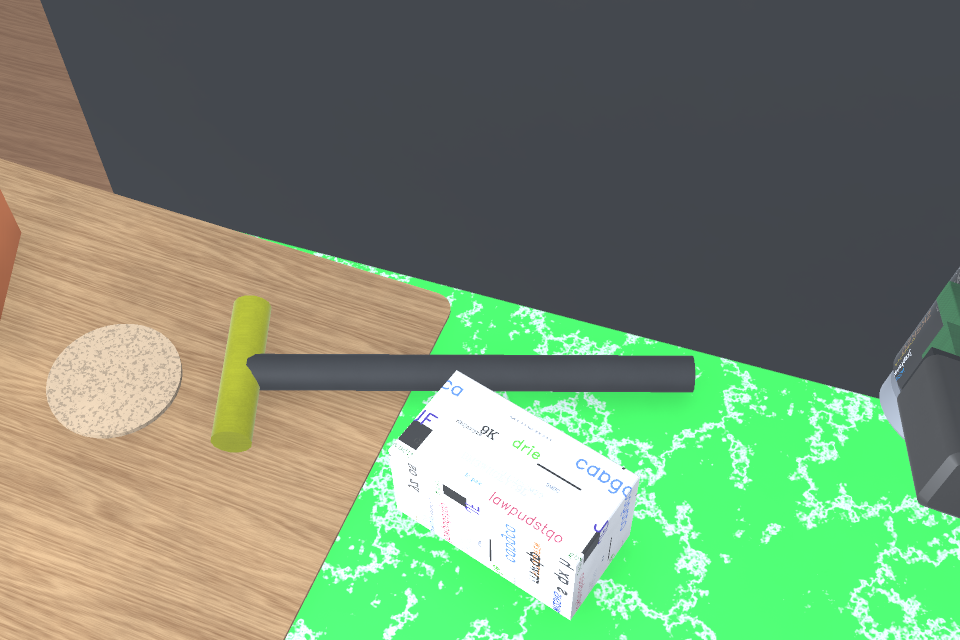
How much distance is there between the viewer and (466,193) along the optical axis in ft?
4.426

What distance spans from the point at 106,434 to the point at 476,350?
25.5cm

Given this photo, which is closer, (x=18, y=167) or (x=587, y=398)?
(x=587, y=398)

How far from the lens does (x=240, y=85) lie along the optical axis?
1.332 metres

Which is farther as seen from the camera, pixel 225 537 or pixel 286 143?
pixel 286 143

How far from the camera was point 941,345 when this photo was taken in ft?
1.656

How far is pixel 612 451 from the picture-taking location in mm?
812

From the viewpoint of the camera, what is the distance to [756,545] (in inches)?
30.34

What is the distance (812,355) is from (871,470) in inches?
23.01

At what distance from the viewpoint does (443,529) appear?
765 mm

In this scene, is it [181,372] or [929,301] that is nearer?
[181,372]

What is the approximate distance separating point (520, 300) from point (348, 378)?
26.22 inches

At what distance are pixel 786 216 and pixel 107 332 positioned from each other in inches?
26.42

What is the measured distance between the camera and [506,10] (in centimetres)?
112.7

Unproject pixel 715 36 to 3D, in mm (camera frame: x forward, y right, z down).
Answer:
(1072, 205, -246)

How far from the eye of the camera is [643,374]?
816 mm

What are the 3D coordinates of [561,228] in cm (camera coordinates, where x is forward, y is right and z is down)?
(134.2, 8.9, -9.9)

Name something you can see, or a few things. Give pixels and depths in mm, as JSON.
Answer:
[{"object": "coaster", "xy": [114, 381], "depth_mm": 844}, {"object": "hammer", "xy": [411, 373], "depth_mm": 820}]
